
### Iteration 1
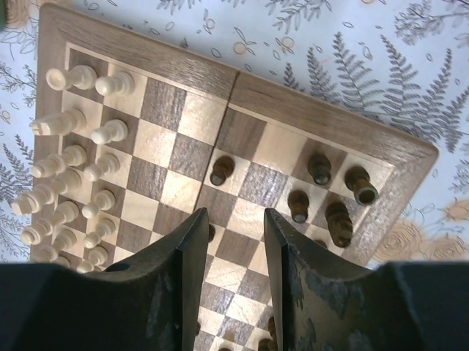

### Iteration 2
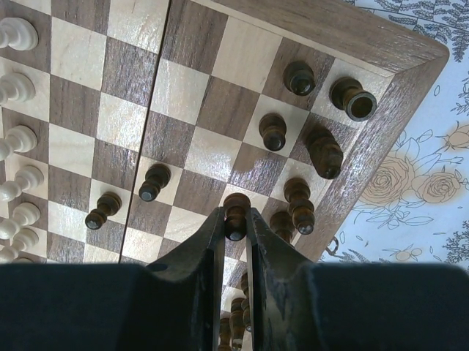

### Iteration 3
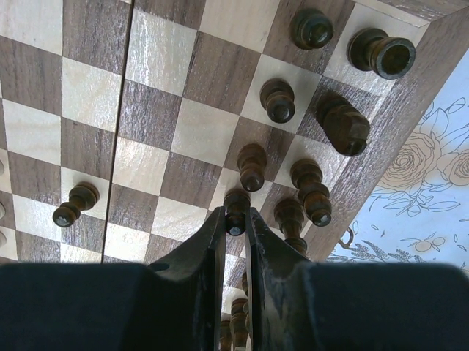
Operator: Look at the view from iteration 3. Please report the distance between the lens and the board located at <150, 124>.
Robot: Estimated at 14.7cm.
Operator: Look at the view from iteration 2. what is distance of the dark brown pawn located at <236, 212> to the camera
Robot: 14.8cm, roughly.
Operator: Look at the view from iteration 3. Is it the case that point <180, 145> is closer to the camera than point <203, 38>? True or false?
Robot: false
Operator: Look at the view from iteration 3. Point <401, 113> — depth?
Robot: The camera is 13.9cm from point <401, 113>.
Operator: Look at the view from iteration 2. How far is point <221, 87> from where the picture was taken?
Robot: About 15.9cm.
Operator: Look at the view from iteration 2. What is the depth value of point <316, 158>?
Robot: Somewhere near 14.9cm.
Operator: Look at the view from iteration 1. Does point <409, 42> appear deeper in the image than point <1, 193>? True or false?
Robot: false
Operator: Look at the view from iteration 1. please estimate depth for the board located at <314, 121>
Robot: I'd estimate 19.0cm.
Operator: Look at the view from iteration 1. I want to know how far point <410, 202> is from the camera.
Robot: Estimated at 22.6cm.
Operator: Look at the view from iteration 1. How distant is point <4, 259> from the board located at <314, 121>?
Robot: ~37.2cm
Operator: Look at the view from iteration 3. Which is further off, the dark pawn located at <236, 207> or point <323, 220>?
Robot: The dark pawn located at <236, 207> is more distant.
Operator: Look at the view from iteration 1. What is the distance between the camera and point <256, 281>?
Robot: Close to 24.9cm.
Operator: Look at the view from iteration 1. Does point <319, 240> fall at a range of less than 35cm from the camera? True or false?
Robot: true
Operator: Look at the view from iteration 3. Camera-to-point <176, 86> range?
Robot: The depth is 13.7cm.
